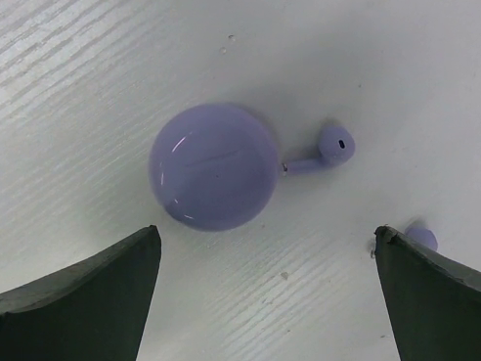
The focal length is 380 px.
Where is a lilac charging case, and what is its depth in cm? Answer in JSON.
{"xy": [215, 166], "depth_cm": 14.0}
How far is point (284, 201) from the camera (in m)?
0.169
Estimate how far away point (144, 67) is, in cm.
14.1
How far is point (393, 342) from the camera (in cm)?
20.6
